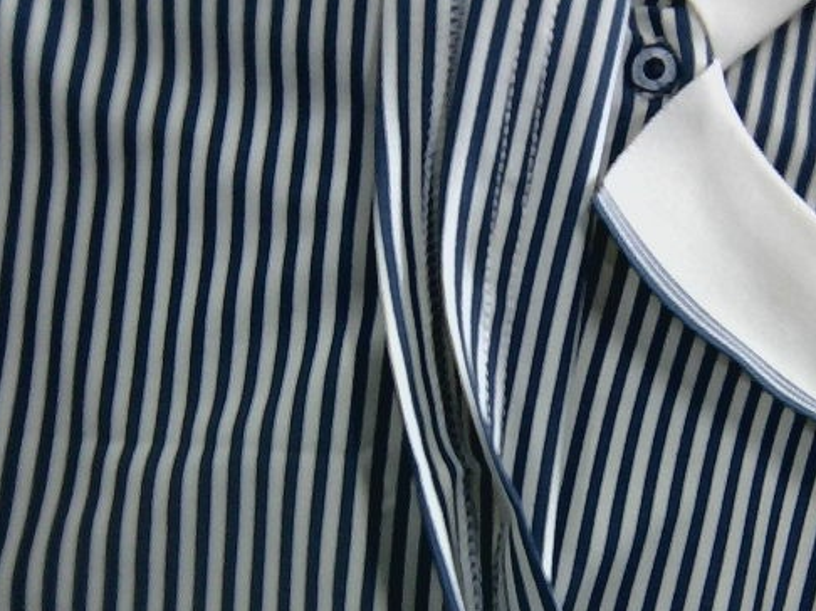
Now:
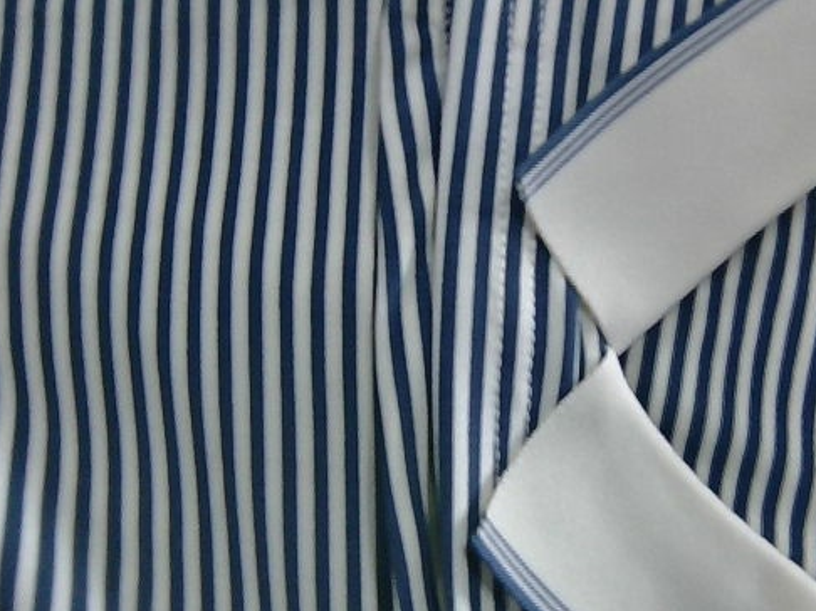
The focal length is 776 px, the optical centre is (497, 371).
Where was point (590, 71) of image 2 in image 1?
out of view
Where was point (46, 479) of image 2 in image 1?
[214, 149]
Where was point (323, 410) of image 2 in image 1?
[461, 103]
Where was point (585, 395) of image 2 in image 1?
[692, 96]
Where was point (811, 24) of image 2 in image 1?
out of view
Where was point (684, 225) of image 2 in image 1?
out of view
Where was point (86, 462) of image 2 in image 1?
[250, 138]
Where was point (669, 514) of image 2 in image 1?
[761, 210]
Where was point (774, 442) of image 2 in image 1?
out of view
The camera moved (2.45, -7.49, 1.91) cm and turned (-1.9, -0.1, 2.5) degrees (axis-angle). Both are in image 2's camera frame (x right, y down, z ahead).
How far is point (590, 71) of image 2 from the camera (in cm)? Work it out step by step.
Match in image 1: out of view, so can't triangulate
Depth ~ 16.2 cm
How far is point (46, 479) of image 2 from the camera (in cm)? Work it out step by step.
Match in image 1: (214, 149)
Lens distortion: small
Corrected for the turn = (214, 149) rotated by (1.9, 0.1, -2.5) degrees = (203, 134)
Parallax in y = 134 - 479 = -345 px
Pixels from centre = 134 - 371 = -237 px
Depth = (focal length * move down - pixels from centre * move ahead) / parallax = (776 * (-7.49) - (-237) * 1.91) / (-345) = (-5812.24 - (-452.67)) / (-345) = -5359.57 / (-345) = 15.5 cm
